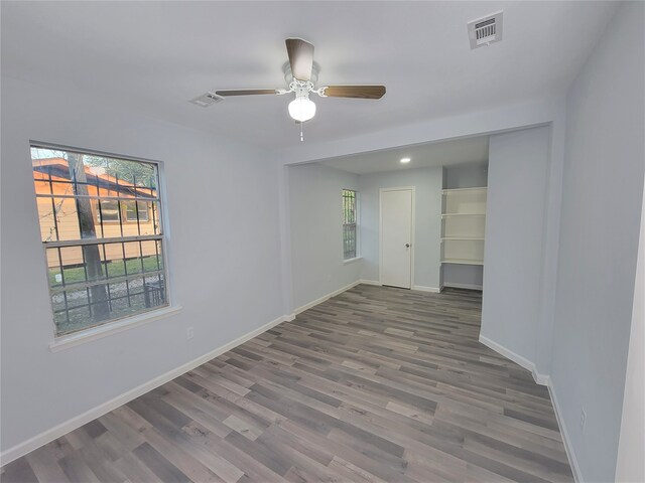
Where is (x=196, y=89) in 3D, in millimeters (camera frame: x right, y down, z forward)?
(-948, -1144, 2006)

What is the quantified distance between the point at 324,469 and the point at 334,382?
91 centimetres

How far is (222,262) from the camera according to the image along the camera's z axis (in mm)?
3211

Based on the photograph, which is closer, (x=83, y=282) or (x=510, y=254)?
(x=83, y=282)

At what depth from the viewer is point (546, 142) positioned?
251 cm

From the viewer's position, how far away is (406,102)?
230 cm

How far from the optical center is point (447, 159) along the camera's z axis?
15.2ft

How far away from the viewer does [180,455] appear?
1826 mm

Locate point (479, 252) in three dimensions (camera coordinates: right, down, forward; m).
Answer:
(3.17, 0.21, 5.42)

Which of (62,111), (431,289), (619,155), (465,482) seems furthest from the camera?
(431,289)

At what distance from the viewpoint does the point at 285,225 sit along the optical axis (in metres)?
4.08

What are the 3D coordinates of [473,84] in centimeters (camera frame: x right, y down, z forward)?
(113, -118, 201)

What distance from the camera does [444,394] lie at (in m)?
2.36

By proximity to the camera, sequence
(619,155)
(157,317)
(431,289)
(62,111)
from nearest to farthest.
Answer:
(619,155) → (62,111) → (157,317) → (431,289)

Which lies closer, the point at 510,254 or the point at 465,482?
the point at 465,482

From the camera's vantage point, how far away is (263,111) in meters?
2.42

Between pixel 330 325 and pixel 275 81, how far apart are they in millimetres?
3178

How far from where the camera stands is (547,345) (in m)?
2.43

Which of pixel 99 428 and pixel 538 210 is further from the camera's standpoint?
pixel 538 210

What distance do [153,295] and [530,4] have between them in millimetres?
3442

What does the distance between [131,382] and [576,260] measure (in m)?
3.67

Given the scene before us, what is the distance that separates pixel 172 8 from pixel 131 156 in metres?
1.58

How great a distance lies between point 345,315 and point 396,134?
9.17 ft
